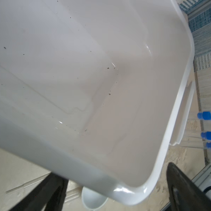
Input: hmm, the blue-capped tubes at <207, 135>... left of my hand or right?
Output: Right for the blue-capped tubes at <207, 135>.
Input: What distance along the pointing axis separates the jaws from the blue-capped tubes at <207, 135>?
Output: The blue-capped tubes at <207, 135> is 0.118 m ahead.
